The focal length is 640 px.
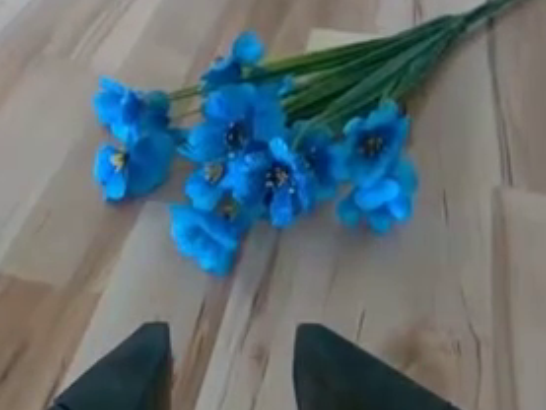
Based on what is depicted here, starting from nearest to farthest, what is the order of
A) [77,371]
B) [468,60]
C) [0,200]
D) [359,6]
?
[77,371], [0,200], [468,60], [359,6]

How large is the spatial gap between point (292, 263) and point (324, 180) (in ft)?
0.11

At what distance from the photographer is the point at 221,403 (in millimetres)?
195

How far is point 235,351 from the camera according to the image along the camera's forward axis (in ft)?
0.68

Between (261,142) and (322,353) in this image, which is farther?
(261,142)

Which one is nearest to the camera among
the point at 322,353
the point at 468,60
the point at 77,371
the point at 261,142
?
the point at 322,353

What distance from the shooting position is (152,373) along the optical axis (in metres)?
0.08

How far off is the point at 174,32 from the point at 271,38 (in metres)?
0.05

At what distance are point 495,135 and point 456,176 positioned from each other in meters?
0.03

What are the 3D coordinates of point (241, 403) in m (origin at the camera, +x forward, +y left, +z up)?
(0.195, 0.010, -0.062)

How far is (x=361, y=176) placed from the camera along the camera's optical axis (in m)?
0.24

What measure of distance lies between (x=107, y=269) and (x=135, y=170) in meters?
0.04

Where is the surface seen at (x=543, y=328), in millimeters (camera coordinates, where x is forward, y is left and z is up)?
(223, -88, -41)

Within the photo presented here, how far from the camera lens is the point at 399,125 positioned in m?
0.24

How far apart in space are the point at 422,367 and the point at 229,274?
0.235 ft

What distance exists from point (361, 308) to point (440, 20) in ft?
0.60

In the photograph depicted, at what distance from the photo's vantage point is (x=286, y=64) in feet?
0.97

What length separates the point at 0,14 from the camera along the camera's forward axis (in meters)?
0.35

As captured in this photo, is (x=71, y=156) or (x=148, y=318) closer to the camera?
(x=148, y=318)

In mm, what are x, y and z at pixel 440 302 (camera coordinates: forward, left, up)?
(228, -56, -34)

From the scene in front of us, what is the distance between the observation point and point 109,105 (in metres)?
0.26

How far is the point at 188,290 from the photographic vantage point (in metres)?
0.22

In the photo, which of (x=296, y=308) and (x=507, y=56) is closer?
(x=296, y=308)
